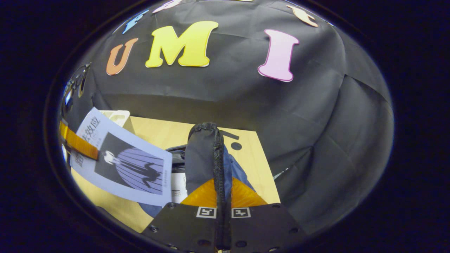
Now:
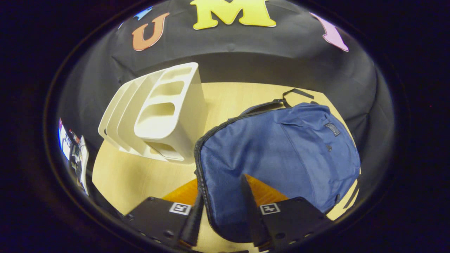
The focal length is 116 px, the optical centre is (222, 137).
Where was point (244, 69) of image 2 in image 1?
[176, 111]
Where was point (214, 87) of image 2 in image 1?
[152, 125]
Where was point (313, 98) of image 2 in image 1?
[237, 139]
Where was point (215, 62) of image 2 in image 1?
[155, 103]
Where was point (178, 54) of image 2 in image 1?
[131, 91]
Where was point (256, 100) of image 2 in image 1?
[177, 141]
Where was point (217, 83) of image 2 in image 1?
[156, 121]
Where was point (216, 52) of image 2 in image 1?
[155, 94]
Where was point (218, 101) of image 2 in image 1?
[148, 139]
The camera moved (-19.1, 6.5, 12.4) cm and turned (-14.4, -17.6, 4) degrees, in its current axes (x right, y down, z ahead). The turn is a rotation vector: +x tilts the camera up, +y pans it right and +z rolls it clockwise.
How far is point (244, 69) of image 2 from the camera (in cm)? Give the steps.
In image 1: (176, 111)
Lens distortion: too large to triangulate
Estimated depth ≈ 45.3 cm
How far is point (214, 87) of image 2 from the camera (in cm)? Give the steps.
In image 1: (152, 125)
Lens distortion: too large to triangulate
Estimated depth ≈ 52.9 cm
